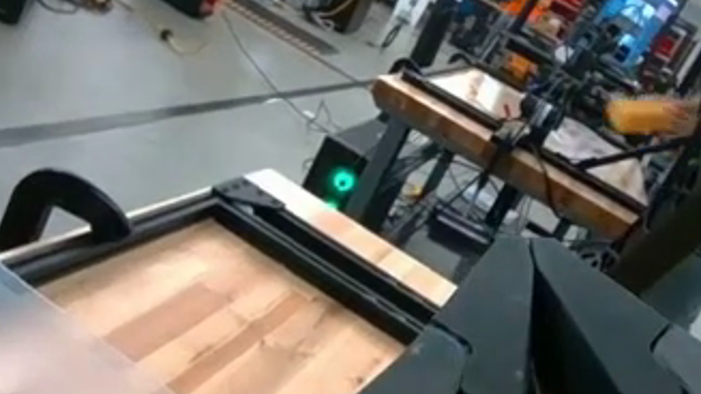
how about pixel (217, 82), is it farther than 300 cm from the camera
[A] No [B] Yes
[B] Yes
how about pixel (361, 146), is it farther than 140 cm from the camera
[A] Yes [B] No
[A] Yes
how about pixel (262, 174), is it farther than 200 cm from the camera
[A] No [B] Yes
[A] No
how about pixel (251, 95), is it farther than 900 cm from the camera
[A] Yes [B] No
[B] No
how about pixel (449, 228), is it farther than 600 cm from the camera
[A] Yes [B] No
[B] No
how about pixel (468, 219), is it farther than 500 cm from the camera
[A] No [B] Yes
[A] No
